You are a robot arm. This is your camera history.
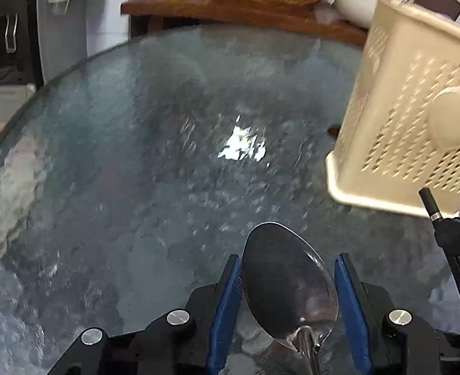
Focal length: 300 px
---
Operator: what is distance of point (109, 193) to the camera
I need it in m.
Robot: 0.223
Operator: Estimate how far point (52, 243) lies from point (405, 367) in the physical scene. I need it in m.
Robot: 0.217
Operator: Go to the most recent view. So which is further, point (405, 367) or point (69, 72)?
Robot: point (69, 72)
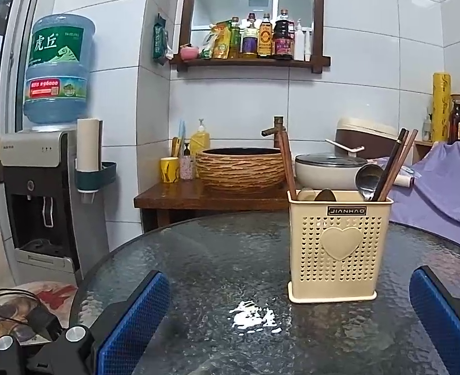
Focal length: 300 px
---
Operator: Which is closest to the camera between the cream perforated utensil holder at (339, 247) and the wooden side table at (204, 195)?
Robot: cream perforated utensil holder
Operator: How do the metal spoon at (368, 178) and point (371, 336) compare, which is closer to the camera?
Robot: point (371, 336)
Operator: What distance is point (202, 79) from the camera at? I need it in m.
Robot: 1.422
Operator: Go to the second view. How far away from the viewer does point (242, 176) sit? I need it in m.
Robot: 1.056
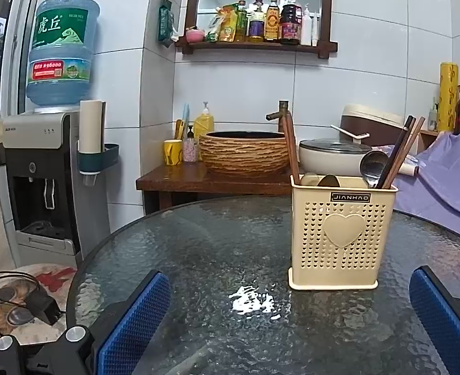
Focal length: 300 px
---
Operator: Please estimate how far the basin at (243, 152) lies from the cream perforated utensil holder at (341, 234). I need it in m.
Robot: 0.693
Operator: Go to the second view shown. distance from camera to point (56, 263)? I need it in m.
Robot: 0.907
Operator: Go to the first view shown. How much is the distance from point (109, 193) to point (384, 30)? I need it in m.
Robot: 0.226
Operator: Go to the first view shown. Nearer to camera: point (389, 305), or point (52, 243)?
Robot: point (389, 305)
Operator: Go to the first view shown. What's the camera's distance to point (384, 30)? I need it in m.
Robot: 0.147
